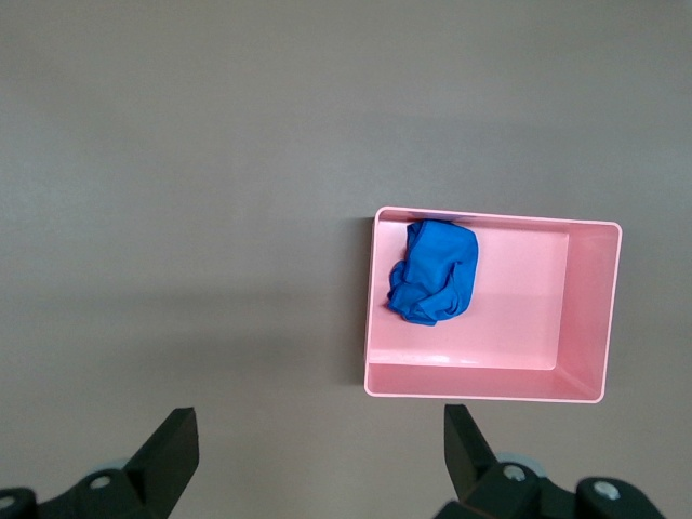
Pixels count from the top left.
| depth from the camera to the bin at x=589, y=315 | 58.7 cm. |
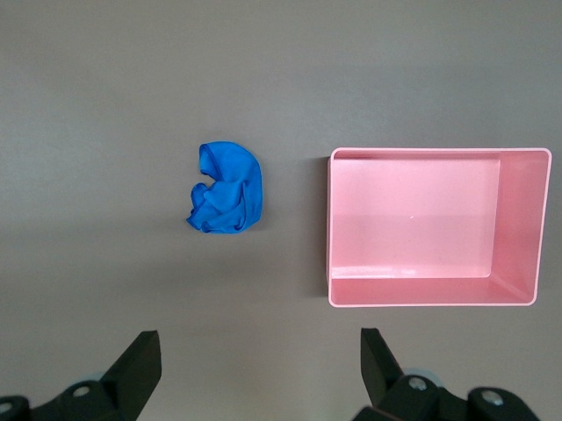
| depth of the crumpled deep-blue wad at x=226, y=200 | 56.4 cm. |
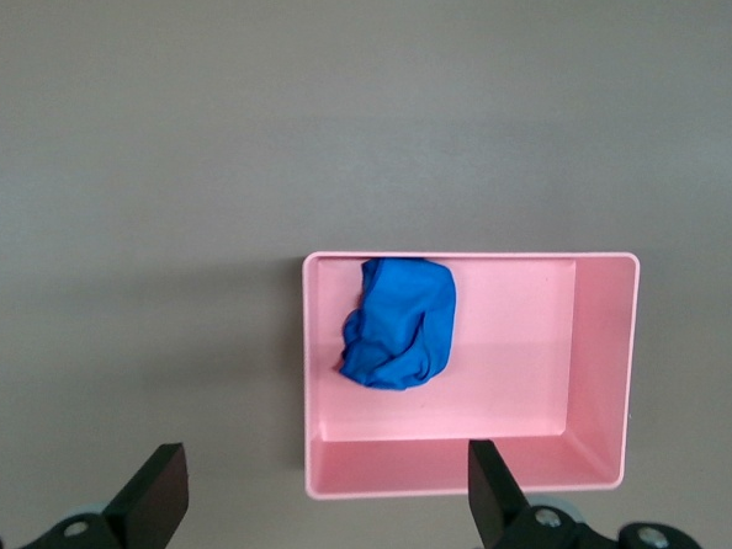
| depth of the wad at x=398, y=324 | 50.5 cm. |
